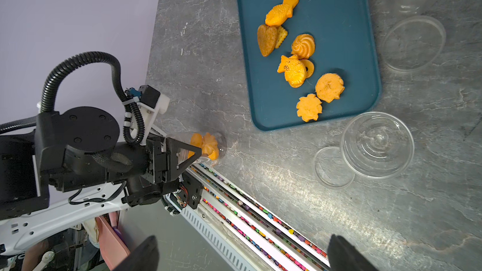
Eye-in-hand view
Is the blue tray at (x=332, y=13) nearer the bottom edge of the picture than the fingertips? No
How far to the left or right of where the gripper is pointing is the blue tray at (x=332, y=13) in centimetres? Right by 14 cm
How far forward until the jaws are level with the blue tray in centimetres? About 30 cm
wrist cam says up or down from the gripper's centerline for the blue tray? Up
